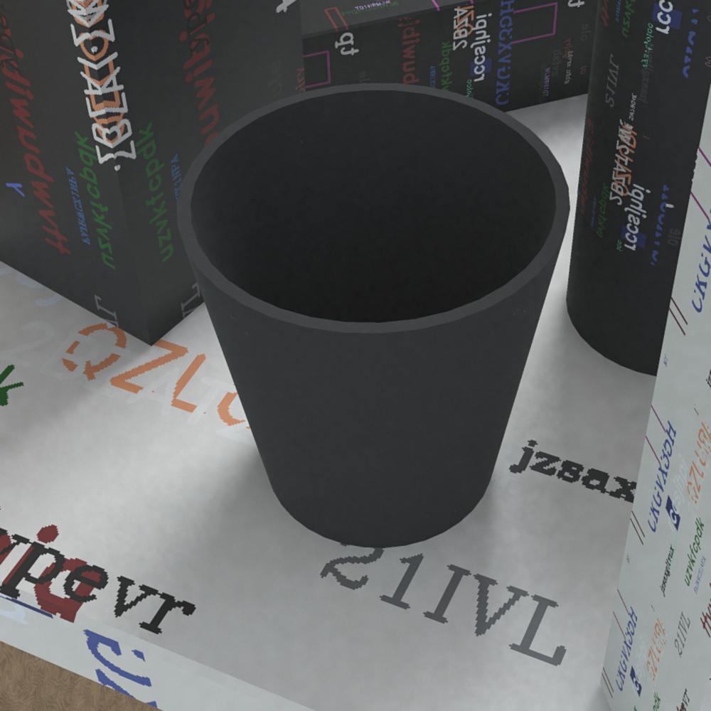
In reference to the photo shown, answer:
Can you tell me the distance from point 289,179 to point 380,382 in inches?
2.93

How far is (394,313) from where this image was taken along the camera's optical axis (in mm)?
366

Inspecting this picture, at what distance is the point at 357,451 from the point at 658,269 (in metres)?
0.10

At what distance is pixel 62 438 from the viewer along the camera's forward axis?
14.57 inches

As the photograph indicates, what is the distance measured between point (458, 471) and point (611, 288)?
0.256ft

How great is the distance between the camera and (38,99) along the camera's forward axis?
350 mm

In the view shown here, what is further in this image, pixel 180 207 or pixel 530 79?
pixel 530 79

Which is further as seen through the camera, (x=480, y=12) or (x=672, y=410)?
(x=480, y=12)

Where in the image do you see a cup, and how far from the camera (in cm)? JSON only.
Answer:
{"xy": [375, 250], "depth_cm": 35.4}

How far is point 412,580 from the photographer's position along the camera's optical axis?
0.33 m

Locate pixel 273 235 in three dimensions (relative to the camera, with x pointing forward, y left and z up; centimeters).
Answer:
(33.9, 2.0, 3.0)

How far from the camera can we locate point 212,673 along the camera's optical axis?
31.8 centimetres

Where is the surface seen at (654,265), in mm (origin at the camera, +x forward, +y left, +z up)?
(352, -77, 23)

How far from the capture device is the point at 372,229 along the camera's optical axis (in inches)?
13.79

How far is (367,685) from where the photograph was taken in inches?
12.36

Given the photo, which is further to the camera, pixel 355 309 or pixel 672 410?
pixel 355 309

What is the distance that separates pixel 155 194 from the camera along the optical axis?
36.4 centimetres

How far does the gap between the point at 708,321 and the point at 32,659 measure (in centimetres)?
69.2
